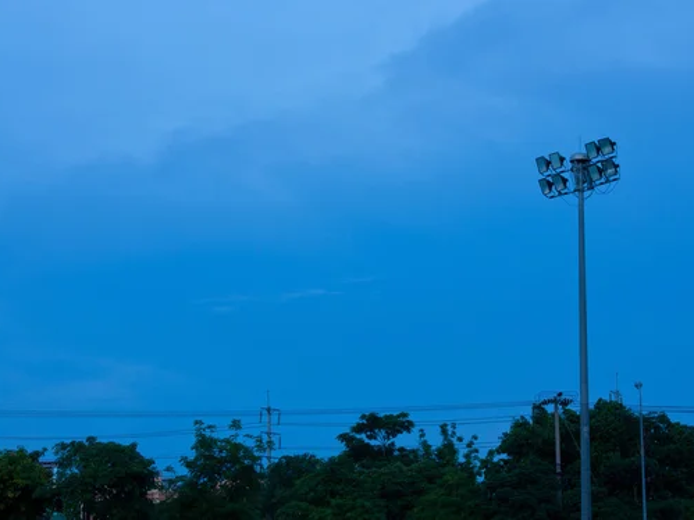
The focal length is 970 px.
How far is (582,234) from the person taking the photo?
858 inches

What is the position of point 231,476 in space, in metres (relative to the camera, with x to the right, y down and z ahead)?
(-3.61, 6.77, 30.41)

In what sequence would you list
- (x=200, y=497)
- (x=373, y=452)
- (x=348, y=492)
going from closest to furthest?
(x=200, y=497)
(x=348, y=492)
(x=373, y=452)

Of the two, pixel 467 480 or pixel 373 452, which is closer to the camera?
pixel 467 480

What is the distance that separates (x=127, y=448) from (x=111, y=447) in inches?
32.7

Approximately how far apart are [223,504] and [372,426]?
33584mm

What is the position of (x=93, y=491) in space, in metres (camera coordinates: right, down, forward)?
(-9.67, 8.84, 37.18)

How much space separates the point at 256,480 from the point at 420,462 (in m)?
20.3

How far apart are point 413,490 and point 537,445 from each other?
6.84 metres

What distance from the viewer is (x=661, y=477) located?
49.3 meters

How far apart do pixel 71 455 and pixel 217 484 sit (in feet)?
31.2

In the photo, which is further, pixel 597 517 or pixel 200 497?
pixel 597 517

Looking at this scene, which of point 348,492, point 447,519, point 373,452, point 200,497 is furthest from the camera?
point 373,452

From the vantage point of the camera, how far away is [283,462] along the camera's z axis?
55.1m

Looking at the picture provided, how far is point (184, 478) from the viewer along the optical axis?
30346 millimetres

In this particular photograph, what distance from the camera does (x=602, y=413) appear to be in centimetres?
5171

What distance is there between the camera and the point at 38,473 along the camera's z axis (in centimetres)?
4336

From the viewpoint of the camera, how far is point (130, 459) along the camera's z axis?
123 feet

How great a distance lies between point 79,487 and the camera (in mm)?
37033

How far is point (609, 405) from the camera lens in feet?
173

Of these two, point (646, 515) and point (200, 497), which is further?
point (646, 515)

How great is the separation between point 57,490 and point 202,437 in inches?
431

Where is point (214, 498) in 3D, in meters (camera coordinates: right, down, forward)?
(-4.06, 7.33, 29.88)
